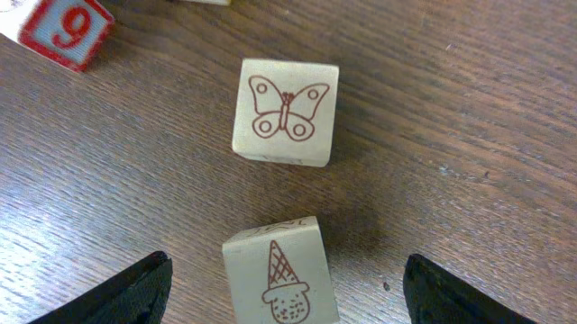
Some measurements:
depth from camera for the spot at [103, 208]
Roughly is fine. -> Around 124mm
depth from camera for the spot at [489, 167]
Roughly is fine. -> Around 115mm
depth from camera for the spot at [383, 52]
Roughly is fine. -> Around 123mm
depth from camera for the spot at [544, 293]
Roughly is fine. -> Around 110mm
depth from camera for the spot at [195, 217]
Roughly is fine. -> Around 121mm
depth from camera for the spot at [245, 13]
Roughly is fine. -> Around 128mm
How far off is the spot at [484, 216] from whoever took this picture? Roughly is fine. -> Around 114mm
